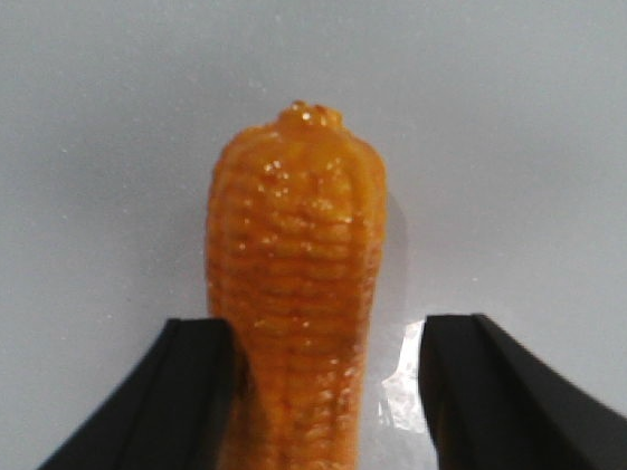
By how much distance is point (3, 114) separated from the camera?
6.26 inches

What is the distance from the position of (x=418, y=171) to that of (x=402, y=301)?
38 mm

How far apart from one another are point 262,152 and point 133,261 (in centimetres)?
7.0

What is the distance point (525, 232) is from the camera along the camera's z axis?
15.3 cm

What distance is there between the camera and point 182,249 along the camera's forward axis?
0.530ft

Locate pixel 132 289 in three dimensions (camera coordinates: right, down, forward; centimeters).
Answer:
(-5.4, 1.6, 16.5)

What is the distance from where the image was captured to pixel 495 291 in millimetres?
156

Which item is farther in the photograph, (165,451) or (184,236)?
(184,236)

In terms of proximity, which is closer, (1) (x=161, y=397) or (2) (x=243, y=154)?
(1) (x=161, y=397)

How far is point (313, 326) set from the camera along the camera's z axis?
0.378ft

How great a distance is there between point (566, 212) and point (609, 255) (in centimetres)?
1.7

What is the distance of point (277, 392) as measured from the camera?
0.118m

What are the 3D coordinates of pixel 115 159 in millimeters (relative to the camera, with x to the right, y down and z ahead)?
(-57, -22, 159)

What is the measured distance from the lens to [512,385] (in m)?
0.090

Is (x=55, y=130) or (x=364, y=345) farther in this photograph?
(x=55, y=130)

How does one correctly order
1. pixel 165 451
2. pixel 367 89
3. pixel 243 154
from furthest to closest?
pixel 367 89 → pixel 243 154 → pixel 165 451

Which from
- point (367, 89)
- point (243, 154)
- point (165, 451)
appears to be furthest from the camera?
point (367, 89)

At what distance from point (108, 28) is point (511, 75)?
0.365 feet

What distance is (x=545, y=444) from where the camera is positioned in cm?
7.9

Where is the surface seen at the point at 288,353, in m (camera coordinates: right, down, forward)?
(-0.005, 0.025, 0.116)

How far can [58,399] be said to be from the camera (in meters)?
0.173

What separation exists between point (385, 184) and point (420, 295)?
0.037m

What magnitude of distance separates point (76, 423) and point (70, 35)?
0.116 metres
